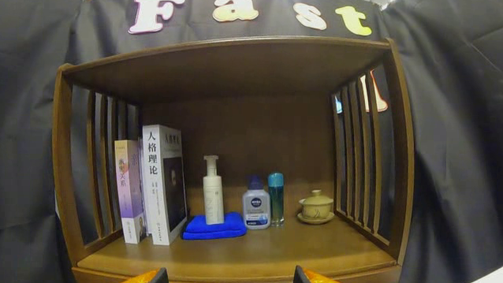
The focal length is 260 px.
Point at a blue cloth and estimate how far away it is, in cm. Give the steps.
Pixel: (198, 232)
Edge pixels: (185, 229), (243, 223)
Span in pixels = √((243 - 185)² + (229 - 223)²) = 58 px
Real span ≈ 12.4 cm
Depth = focal length · real span / span in pixels = 260 · 12.4 / 58 = 55.6 cm
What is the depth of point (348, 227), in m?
0.532
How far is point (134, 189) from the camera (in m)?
0.492
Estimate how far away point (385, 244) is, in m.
0.373
